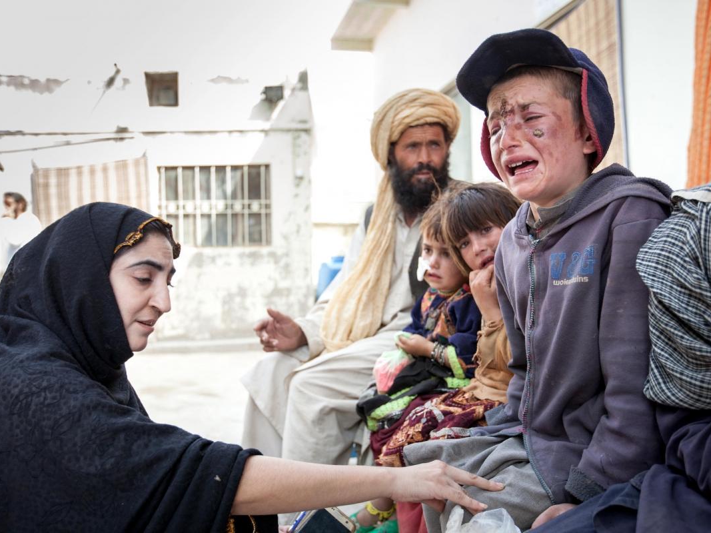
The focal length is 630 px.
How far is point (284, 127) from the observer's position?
11.9m

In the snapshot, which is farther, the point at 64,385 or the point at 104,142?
the point at 104,142

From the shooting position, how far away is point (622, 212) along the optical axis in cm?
151

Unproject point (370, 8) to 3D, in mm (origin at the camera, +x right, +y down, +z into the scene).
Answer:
(208, -3683, 8967)

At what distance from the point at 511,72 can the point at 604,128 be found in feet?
1.02

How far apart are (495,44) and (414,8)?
6991 millimetres

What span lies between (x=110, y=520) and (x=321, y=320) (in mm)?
2268

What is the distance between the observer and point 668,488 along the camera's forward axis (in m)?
1.24

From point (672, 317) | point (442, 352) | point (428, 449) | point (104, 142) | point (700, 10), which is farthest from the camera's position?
point (104, 142)

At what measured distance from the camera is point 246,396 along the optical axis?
6709 millimetres

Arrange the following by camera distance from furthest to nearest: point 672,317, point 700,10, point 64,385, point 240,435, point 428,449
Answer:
point 240,435, point 700,10, point 428,449, point 64,385, point 672,317

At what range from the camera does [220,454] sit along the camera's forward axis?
1.57m

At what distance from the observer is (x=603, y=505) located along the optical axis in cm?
131

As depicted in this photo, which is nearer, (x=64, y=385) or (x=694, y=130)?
(x=64, y=385)

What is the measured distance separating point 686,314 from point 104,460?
1.34 metres

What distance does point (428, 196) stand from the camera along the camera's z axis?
11.9 feet

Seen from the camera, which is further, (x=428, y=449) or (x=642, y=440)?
(x=428, y=449)

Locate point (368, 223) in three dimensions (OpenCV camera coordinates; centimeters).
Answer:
(8, -27, 396)

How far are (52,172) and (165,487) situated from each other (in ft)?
38.7

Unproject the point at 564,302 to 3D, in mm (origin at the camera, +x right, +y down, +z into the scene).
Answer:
(525, 91, 1587)

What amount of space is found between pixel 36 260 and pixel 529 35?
5.04 ft

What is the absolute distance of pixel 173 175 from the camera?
12.1 metres

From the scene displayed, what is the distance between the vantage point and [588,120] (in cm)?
167
